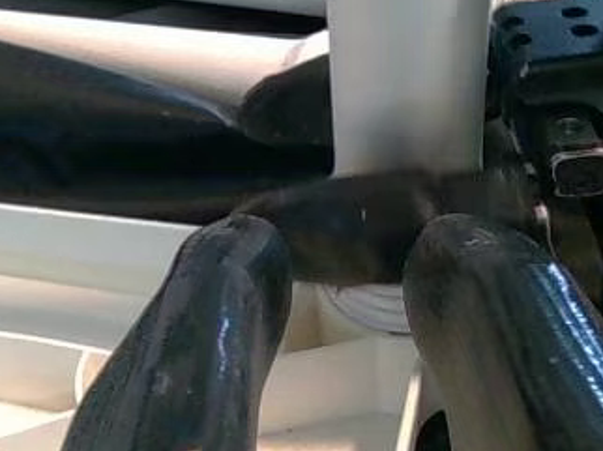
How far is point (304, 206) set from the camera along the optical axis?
175mm

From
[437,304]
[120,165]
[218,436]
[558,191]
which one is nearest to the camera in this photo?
[218,436]

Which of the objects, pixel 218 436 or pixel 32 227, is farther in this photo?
pixel 32 227

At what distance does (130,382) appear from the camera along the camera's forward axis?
6.7 centimetres

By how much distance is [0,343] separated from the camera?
0.697ft

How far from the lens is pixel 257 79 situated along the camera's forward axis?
0.307 meters

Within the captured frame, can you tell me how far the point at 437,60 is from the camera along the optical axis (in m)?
0.167

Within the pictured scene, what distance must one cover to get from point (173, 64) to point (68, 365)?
0.524 feet

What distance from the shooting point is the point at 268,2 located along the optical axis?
415 mm

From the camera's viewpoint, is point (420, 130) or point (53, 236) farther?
point (53, 236)

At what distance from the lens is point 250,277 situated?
3.32 inches

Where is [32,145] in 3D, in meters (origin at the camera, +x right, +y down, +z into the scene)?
(-0.113, -0.034, 0.315)

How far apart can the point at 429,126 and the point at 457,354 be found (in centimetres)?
10.3

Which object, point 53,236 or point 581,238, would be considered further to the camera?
point 53,236

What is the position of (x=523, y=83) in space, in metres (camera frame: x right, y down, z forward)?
(0.048, -0.031, 0.163)

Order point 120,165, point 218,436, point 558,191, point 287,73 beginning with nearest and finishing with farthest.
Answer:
point 218,436, point 558,191, point 287,73, point 120,165

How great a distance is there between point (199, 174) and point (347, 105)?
127 mm

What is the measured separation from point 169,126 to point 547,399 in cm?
25.7

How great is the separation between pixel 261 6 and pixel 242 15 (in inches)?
0.46

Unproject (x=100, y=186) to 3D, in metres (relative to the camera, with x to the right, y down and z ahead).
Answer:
(-0.080, -0.016, 0.302)

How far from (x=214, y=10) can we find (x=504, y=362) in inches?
15.39

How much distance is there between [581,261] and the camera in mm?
168

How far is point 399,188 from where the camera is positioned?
0.559ft
